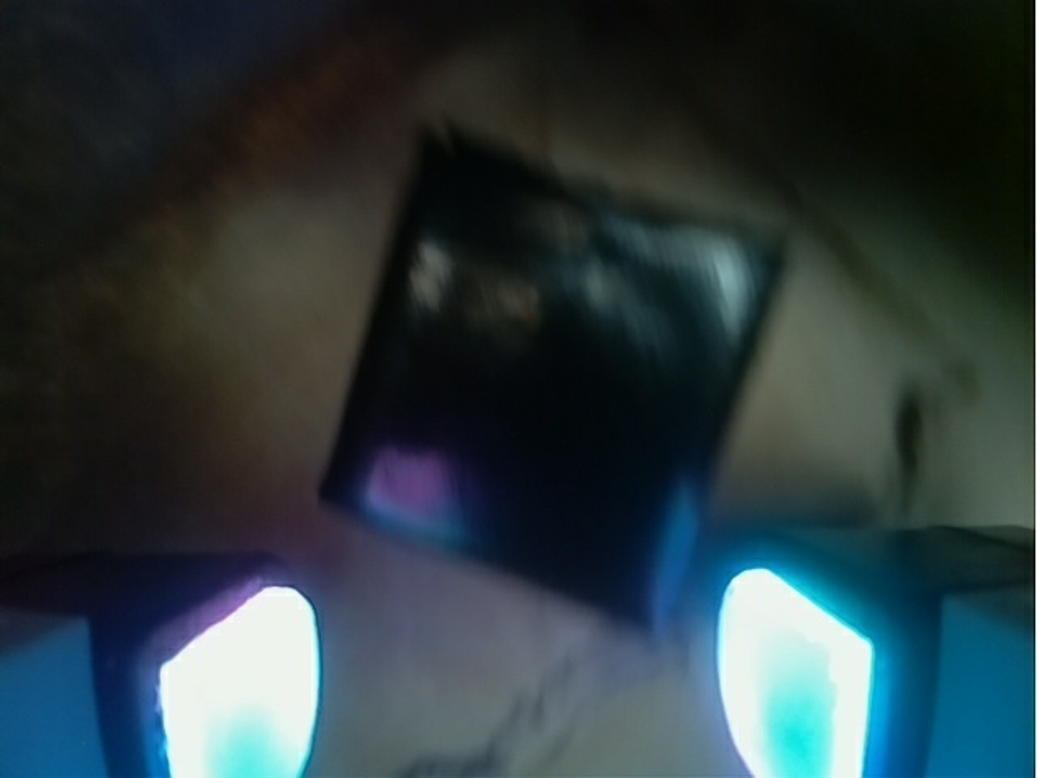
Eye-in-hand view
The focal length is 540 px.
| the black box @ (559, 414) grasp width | 0.06 m. |
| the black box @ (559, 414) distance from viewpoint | 0.08 m. |
